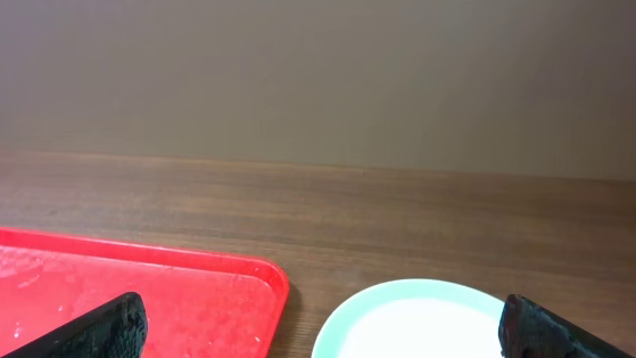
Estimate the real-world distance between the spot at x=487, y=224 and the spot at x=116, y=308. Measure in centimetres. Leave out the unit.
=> 47.5
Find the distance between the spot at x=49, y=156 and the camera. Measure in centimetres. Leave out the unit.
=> 68.4
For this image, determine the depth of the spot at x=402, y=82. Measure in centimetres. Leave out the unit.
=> 56.5
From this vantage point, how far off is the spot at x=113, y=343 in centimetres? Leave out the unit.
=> 8.1
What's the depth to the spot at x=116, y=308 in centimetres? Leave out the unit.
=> 8.3
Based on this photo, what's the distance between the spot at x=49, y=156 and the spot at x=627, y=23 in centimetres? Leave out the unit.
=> 95.4
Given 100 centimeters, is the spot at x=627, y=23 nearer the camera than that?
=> yes
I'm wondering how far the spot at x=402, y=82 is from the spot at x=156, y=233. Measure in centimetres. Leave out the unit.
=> 40.8
